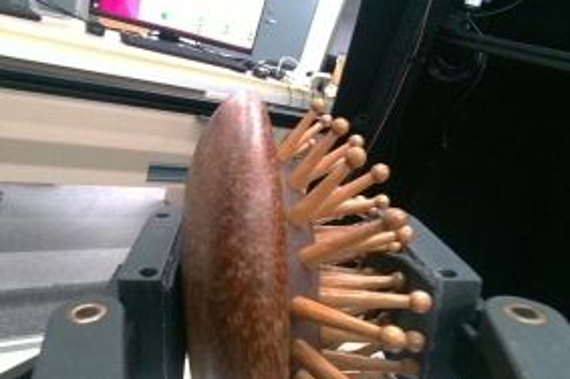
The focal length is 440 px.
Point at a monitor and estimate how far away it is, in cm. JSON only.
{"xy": [200, 7], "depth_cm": 154.4}
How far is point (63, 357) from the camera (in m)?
0.06
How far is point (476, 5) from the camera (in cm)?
119.5
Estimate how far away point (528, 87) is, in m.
1.13
